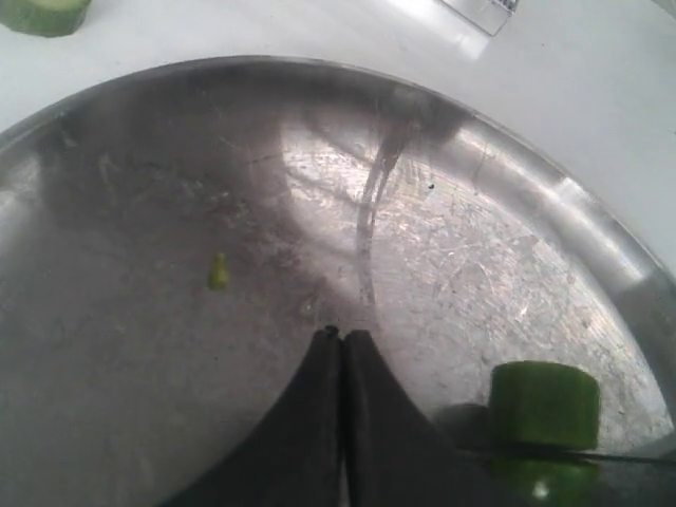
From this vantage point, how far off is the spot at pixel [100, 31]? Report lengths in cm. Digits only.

16.8

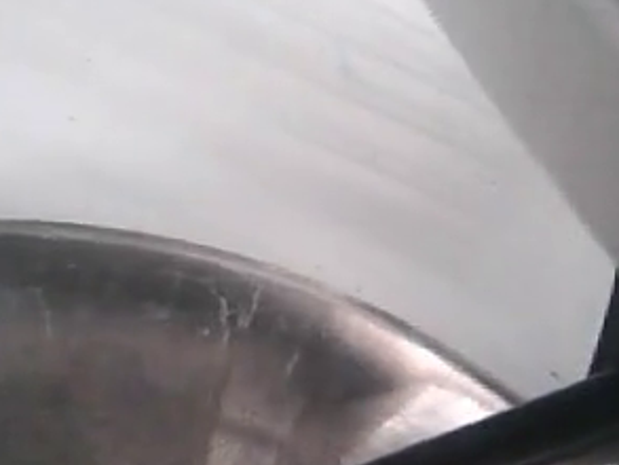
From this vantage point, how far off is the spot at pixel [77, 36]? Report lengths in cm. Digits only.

25.5

